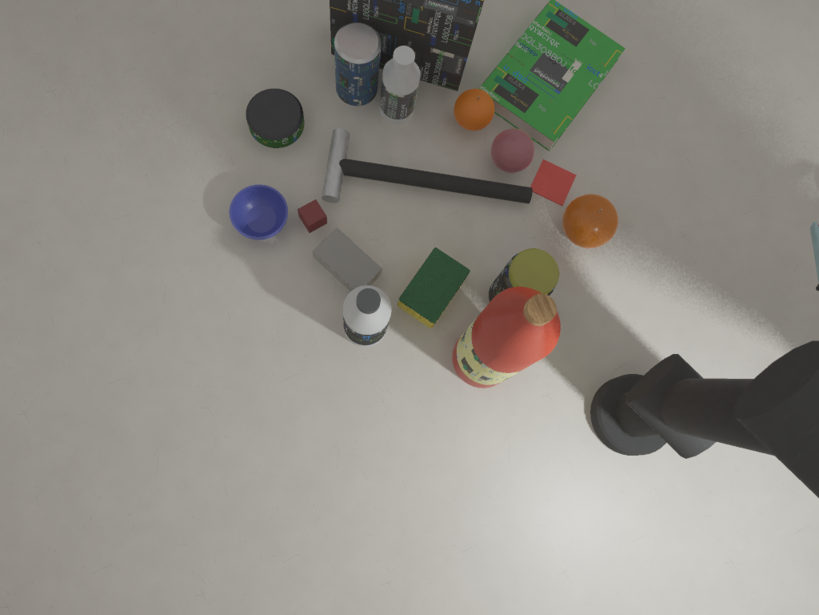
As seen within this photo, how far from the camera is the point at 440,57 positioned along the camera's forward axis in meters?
1.007

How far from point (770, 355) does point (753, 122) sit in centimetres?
39.2

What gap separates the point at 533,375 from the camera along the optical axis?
982mm

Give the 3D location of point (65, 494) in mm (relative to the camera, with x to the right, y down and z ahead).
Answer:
(-453, 246, 887)

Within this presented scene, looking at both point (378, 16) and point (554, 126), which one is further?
point (554, 126)

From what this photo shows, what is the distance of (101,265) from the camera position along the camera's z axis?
96.2 centimetres

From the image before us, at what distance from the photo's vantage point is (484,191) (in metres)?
1.020

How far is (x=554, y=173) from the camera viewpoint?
3.474 ft

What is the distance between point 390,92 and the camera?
3.202ft

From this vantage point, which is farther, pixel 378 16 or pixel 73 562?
pixel 378 16

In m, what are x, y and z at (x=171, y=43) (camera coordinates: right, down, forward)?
(-0.373, -0.413, 1.054)

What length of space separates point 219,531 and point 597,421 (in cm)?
53.7

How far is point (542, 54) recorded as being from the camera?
107.6cm

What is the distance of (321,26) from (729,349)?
2.671 feet

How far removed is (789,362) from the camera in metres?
0.528

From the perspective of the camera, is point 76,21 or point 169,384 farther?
point 76,21

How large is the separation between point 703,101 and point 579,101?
0.228 meters

